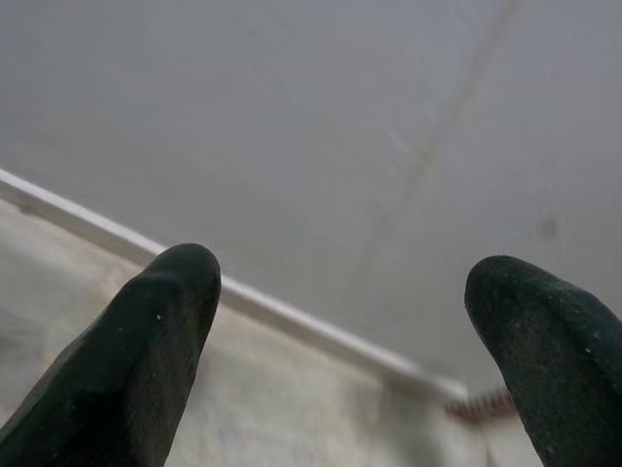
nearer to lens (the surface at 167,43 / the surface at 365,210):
the surface at 167,43
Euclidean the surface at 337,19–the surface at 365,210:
0.212 metres
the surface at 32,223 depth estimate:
0.804 metres
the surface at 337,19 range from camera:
0.318 metres
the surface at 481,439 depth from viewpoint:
0.754 metres
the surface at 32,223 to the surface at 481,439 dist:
0.955 metres
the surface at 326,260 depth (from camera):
0.572 metres
